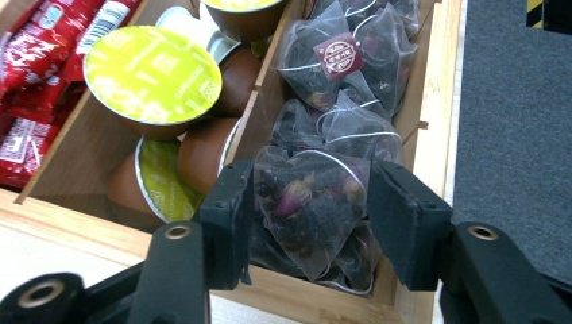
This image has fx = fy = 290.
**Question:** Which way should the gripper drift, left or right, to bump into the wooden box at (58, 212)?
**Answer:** left

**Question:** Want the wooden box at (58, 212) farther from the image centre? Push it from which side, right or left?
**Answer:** right

